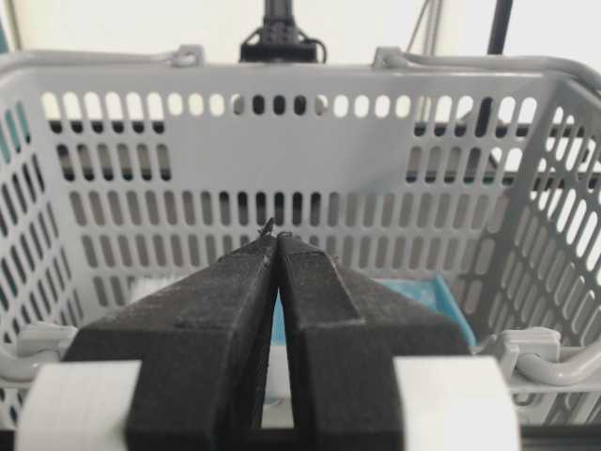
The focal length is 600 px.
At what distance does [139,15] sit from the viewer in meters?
1.026

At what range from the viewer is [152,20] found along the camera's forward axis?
1.029 meters

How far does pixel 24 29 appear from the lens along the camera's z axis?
1.036m

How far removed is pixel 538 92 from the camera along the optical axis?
0.378 meters

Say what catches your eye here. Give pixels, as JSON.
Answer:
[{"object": "basket walls", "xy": [282, 149]}, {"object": "dustpan", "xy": [424, 297]}]

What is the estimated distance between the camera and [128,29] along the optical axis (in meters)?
1.039

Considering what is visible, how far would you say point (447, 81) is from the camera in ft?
1.209

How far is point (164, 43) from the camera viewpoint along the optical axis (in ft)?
3.450
